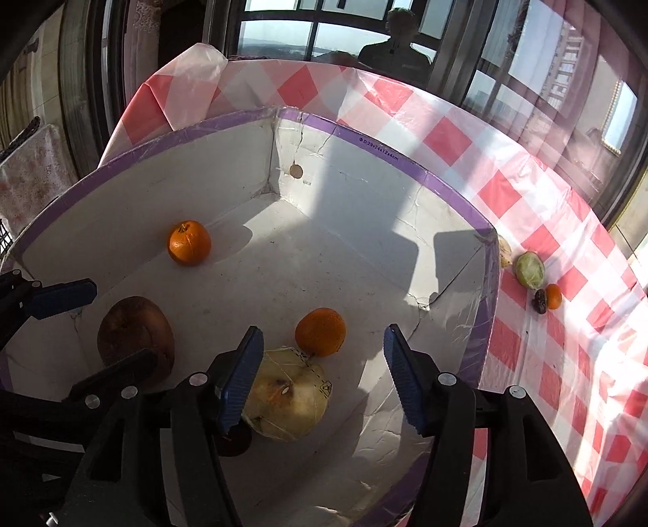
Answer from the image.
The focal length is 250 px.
### Where in the image can you see a larger orange?
(189, 243)

### Please tell me the depth of the green fruit at (529, 270) as seen from the camera. Tell me briefly.
Roughly 11.2 in from the viewpoint.

### 22 in: is point (225, 180) farther than that from the camera?
no

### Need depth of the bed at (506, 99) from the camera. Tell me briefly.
This photo doesn't show any bed.

### Find a small orange and give the pixel.
(321, 331)

### Judging from the image, how far is point (480, 215) from point (252, 298)? Tell me briefly.
Best guess: 7.9 in.

